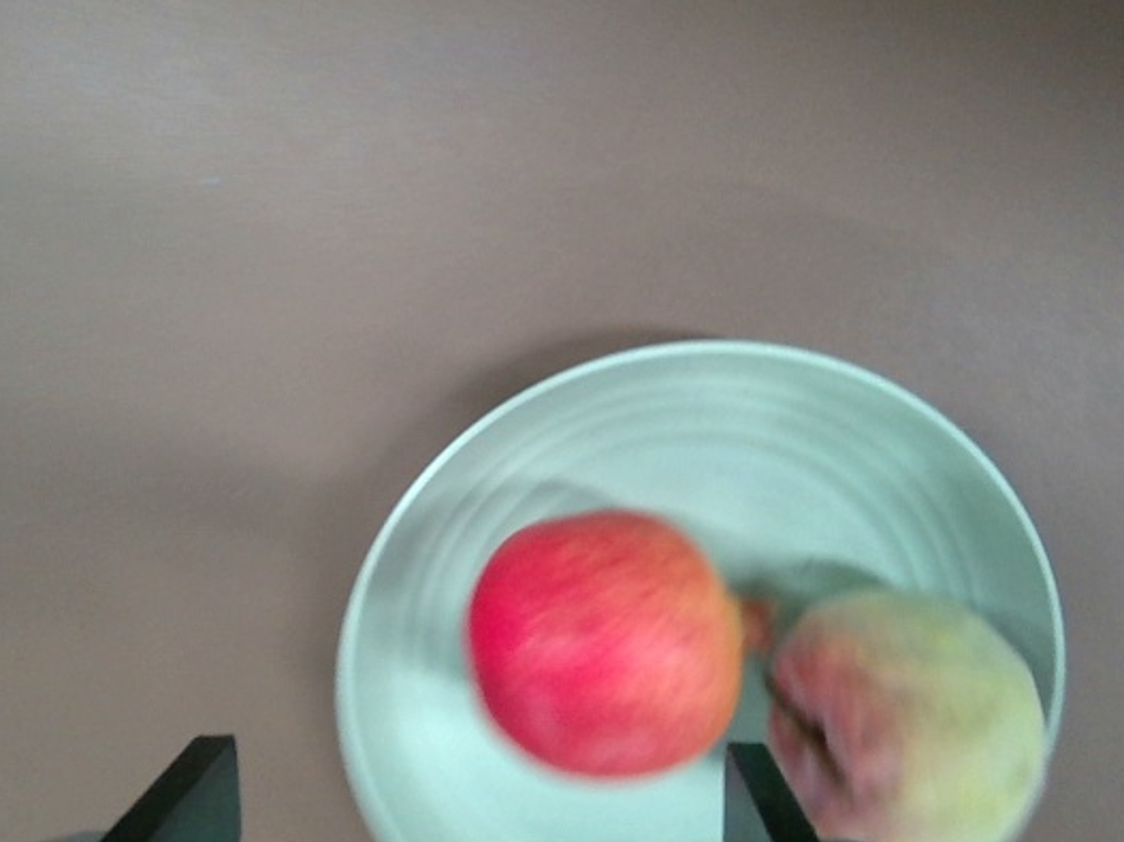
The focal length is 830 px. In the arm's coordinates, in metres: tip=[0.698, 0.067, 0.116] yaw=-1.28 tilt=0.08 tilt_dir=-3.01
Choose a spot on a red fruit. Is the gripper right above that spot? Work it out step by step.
Red fruit: pixel (606, 632)
Spot straight below the gripper: (500, 657)
Gap right in the picture ≈ 0.027 m
Gap up in the picture ≈ 0.009 m
Picture right, in the arm's axes = (cos(yaw), sin(yaw)) = (cos(-1.28), sin(-1.28)) = (0.287, -0.958)
Picture up, in the arm's axes = (-sin(yaw), cos(yaw)) = (0.958, 0.287)
Move = gap right × picture right + gap up × picture up = 0.027 × (0.287, -0.958) + 0.009 × (0.958, 0.287) = (0.016, -0.023) m
New position = tip + move = (0.698, 0.067) + (0.016, -0.023) = (0.714, 0.044) m
Distance to move = √(0.016² + (-0.023)²) = 0.028 m
Lined up (within 0.02 m)? 0.028 ≥ 0.02, so no
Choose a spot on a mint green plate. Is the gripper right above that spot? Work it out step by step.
Mint green plate: pixel (815, 476)
Spot straight below the gripper: (500, 657)
Gap right in the picture ≈ 0.097 m
Gap up in the picture ≈ 0.034 m
Picture right, in the arm's axes = (cos(yaw), sin(yaw)) = (cos(-1.28), sin(-1.28)) = (0.287, -0.958)
Picture up, in the arm's axes = (-sin(yaw), cos(yaw)) = (0.958, 0.287)
Move = gap right × picture right + gap up × picture up = 0.097 × (0.287, -0.958) + 0.034 × (0.958, 0.287) = (0.060, -0.083) m
New position = tip + move = (0.698, 0.067) + (0.060, -0.083) = (0.758, -0.016) m
Distance to move = √(0.060² + (-0.083)²) = 0.102 m
Lined up (within 0.02 m)? 0.102 ≥ 0.02, so no
